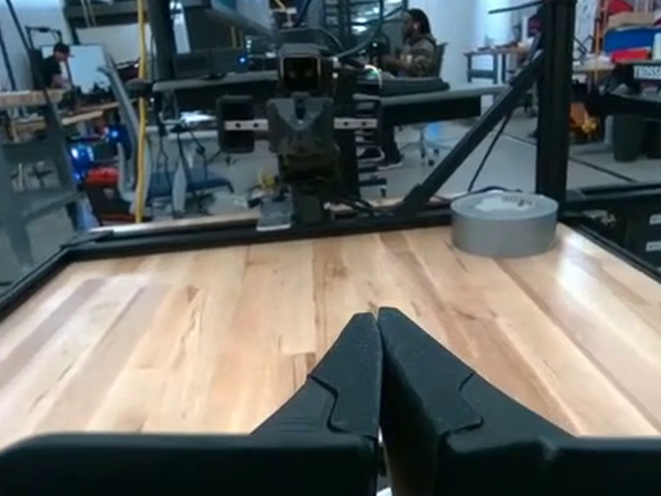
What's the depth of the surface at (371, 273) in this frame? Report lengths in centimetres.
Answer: Relative to the camera, the surface at (371, 273) sits at a depth of 62 cm.
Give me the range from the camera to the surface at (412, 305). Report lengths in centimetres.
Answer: The surface at (412, 305) appears at a camera distance of 53 cm.
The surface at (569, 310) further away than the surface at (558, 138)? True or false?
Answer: False.
